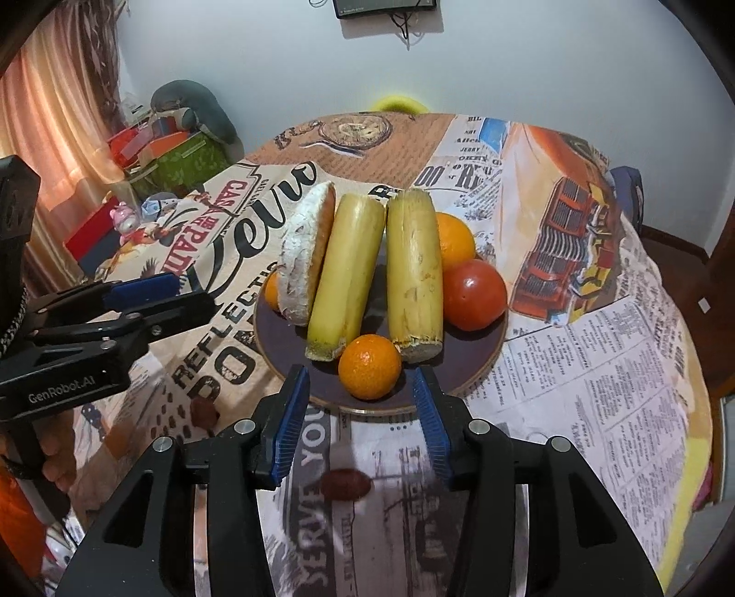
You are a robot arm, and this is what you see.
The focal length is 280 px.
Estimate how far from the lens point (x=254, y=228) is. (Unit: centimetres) Point (x=254, y=228) sits about 32.0 centimetres away.
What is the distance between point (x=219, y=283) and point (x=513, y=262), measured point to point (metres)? Best guess: 0.290 metres.
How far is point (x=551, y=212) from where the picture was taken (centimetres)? 25.8 centimetres, roughly.
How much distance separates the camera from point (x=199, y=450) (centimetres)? About 6.8 centimetres from the camera.
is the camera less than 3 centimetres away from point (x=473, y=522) nope
